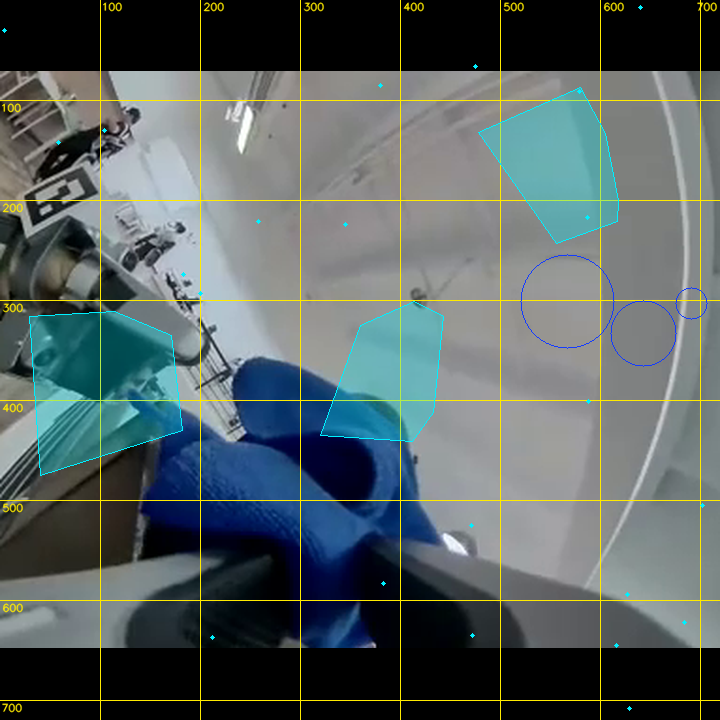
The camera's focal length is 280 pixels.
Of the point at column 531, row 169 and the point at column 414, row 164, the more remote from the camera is the point at column 414, row 164.
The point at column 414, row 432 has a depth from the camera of 5.51 m.
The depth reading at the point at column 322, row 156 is 3.58 m.
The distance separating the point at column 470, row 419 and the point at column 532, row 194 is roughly 2.90 m.
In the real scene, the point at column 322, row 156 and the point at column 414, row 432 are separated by 4.98 m, point to point.
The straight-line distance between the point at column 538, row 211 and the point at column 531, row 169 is 0.32 m.
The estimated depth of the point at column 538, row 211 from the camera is 1.97 m.
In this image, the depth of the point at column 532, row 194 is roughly 1.93 m.
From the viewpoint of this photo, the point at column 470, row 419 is 3.88 m away.
